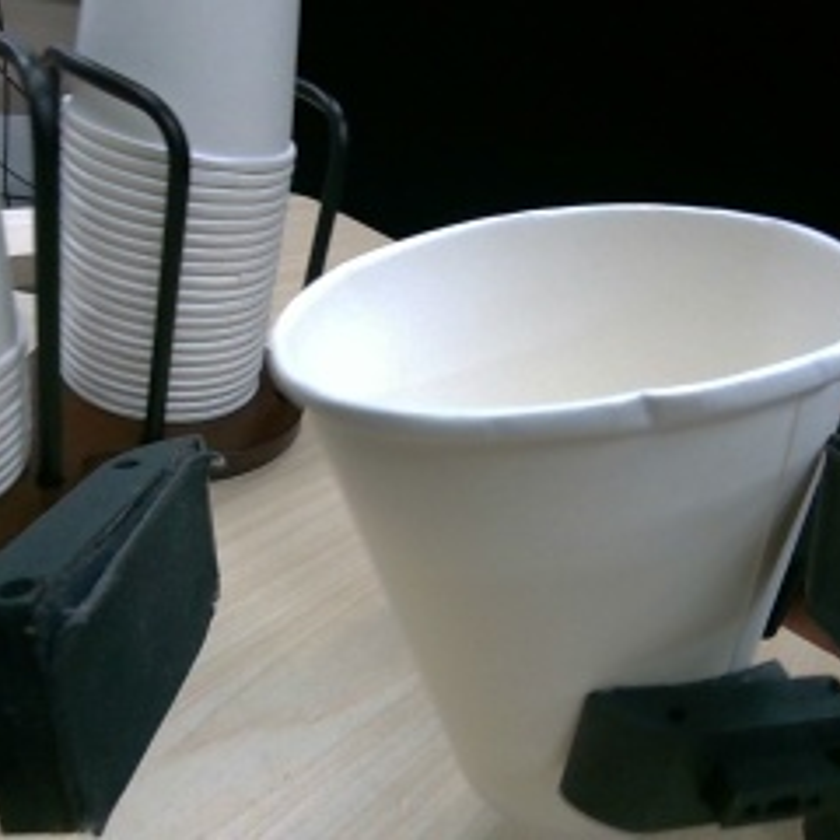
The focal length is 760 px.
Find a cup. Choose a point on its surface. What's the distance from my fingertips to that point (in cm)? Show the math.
Where the fingertips would meet: at (524, 464), depth ≈ 11.2 cm
Cup: at (565, 372), depth ≈ 13.8 cm
Forward = object depth - fingertip depth = 13.8 - 11.2 = 2.6 cm
Right of the fingertips ≈ 1.0 cm
Down from the fingertips ≈ -1.5 cm
Total distance = √(forward² + right² + down²) = √(2.6² + 1.0² + (-1.5)²) = 3.2 cm
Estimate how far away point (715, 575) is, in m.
0.098
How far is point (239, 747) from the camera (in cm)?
19.3
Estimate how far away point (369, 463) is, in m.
0.089
